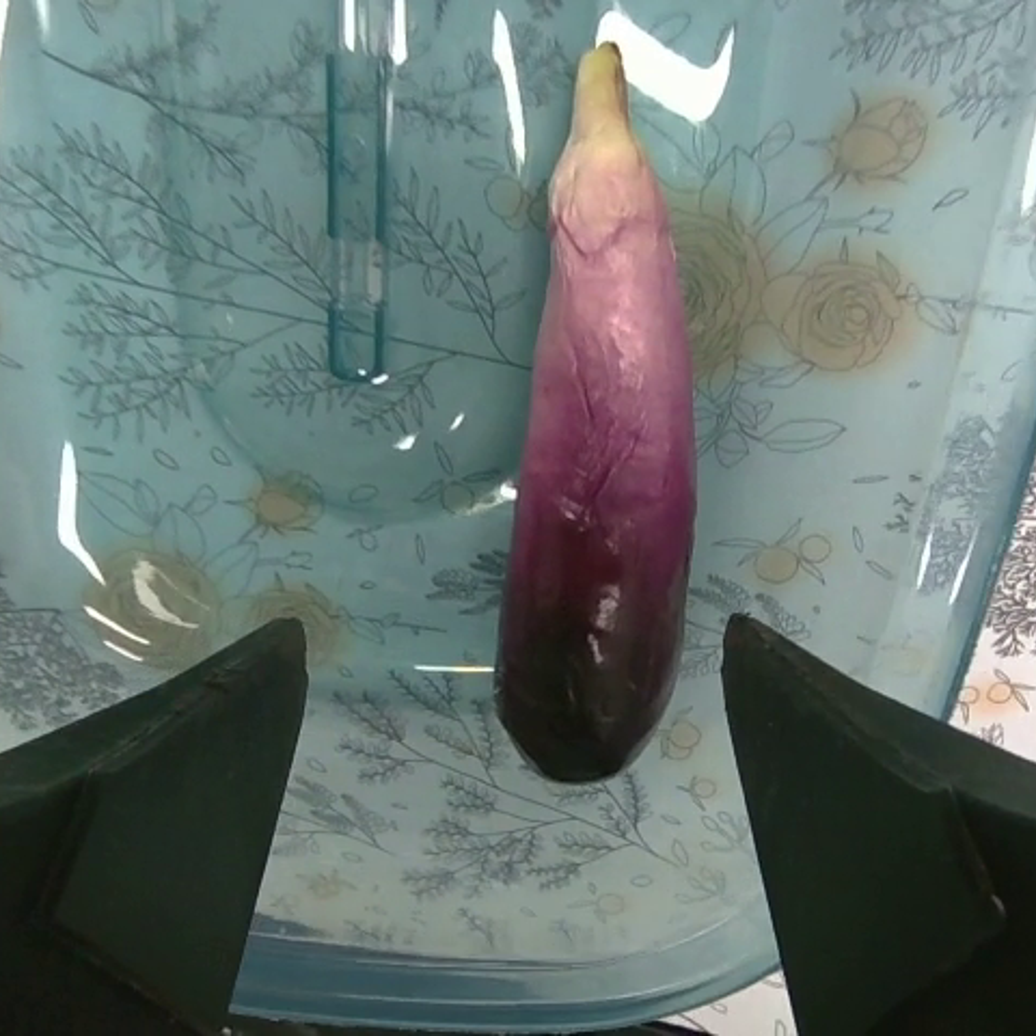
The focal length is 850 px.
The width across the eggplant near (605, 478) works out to 3.6 cm.
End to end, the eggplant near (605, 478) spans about 14.4 cm.
